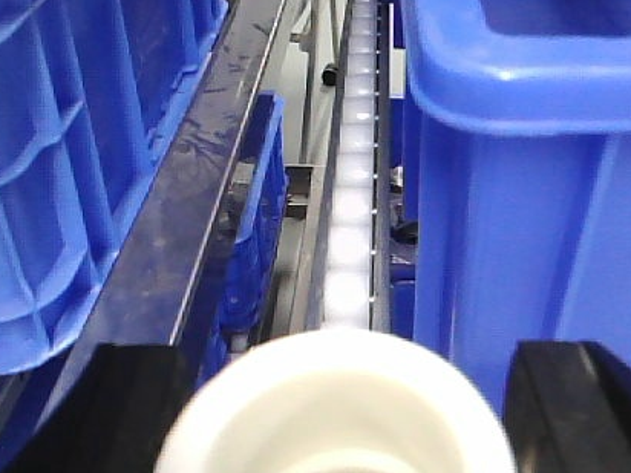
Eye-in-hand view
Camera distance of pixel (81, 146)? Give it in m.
It's 0.302 meters away.
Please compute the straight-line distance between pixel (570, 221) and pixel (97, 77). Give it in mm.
Around 214 millimeters.
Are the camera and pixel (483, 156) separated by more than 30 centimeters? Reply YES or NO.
NO.
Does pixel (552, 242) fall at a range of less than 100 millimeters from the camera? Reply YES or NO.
NO.
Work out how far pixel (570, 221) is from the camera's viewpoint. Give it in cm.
About 19.1 centimeters from the camera.
